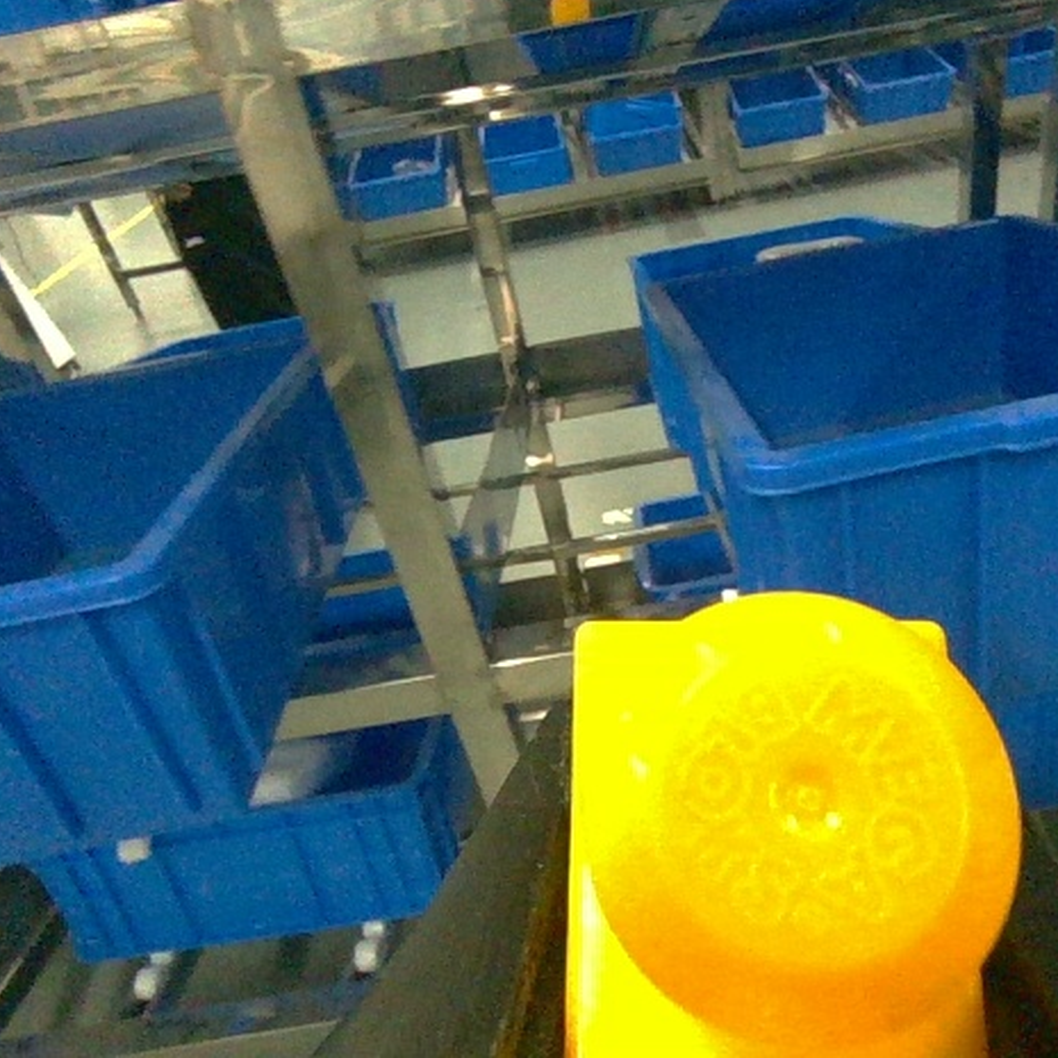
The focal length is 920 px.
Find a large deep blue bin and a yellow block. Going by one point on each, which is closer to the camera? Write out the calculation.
Large deep blue bin: pixel (35, 681), depth ≈ 45.4 cm
Yellow block: pixel (792, 877), depth ≈ 6.0 cm
Compare the depths: 6.0 < 45.4
Closer to the camera: yellow block
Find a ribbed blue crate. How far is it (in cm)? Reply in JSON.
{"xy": [1056, 442], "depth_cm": 41.8}
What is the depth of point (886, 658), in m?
0.067
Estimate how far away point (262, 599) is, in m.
0.588
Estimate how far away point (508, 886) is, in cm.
6.9
